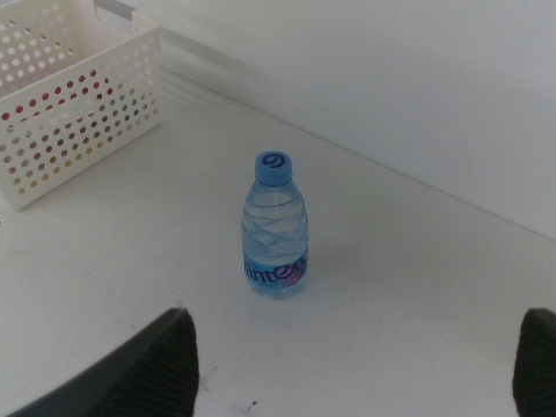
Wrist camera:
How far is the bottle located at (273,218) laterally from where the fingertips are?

left: 0.055 m

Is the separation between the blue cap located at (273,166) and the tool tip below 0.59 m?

yes

